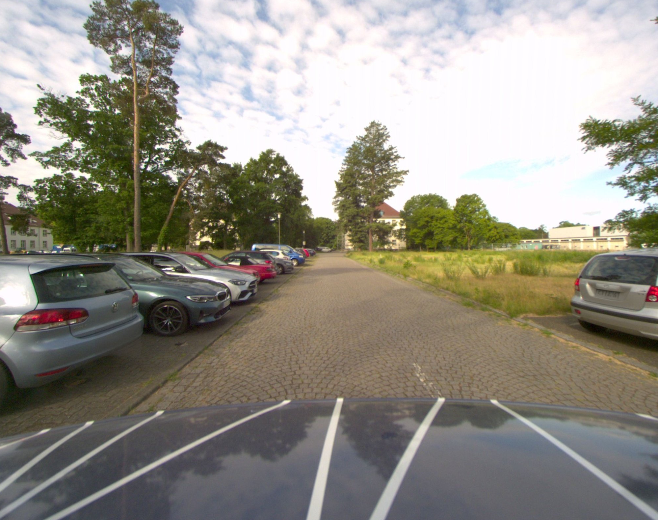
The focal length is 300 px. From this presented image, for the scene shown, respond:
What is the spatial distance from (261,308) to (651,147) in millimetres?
11197

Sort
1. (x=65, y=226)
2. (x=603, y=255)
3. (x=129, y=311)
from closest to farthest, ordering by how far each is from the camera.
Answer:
(x=129, y=311) → (x=603, y=255) → (x=65, y=226)

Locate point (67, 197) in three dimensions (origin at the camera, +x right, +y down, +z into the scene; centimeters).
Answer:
(-5128, -1233, 6075)

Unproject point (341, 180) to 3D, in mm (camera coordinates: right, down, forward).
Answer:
(3279, -19397, 72569)

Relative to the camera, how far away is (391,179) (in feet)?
218

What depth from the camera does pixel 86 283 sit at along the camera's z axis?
3732 millimetres

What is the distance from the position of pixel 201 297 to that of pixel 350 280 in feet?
31.8

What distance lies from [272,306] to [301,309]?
1.30 metres

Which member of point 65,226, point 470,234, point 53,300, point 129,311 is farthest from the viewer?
point 65,226

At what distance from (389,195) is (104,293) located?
2495 inches

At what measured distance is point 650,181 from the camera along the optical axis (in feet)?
19.4

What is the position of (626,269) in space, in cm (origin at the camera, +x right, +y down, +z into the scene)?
(457, 14, 441)

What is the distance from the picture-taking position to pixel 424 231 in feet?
230

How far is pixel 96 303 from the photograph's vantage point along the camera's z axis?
373cm

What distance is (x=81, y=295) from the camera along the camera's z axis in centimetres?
406

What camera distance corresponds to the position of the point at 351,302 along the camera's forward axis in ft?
29.6

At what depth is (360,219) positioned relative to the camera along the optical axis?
66.4 m

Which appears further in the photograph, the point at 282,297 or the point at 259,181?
the point at 259,181

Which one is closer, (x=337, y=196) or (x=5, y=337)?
(x=5, y=337)

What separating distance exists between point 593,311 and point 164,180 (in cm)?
5329

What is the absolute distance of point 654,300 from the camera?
387 centimetres

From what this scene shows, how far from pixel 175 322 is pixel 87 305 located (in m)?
1.99
